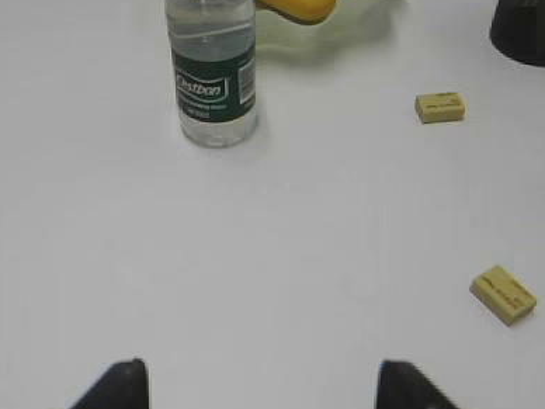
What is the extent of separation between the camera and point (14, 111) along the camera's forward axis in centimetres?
53.6

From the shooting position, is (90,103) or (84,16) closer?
(90,103)

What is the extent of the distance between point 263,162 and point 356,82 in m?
0.122

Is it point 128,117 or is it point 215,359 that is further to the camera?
point 128,117

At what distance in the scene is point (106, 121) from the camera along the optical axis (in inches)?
20.85

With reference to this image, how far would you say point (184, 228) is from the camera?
45.7 centimetres

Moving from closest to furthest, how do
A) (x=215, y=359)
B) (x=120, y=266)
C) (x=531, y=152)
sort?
(x=215, y=359), (x=120, y=266), (x=531, y=152)

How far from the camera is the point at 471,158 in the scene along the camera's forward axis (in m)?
0.508

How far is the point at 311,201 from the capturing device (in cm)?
47.5

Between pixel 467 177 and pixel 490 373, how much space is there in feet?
0.508

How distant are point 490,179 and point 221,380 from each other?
0.795 feet

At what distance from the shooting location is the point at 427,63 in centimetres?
58.6

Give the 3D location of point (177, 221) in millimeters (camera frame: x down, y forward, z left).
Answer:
(11, 461, 64)

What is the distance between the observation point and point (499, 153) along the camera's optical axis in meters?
0.511

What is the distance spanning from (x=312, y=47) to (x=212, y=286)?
0.262 meters

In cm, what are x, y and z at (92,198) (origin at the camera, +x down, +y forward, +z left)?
(-0.4, 47.3, 12.5)

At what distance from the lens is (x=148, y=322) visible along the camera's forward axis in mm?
405

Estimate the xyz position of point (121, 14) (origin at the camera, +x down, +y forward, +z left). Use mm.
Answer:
(-173, 631, 138)

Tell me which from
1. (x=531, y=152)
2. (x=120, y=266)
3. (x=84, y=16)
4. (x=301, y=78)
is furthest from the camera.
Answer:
(x=84, y=16)

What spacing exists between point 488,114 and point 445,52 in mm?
83

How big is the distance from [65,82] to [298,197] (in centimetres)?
22.6

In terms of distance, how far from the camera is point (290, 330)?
15.90 inches

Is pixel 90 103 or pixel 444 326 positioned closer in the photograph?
pixel 444 326
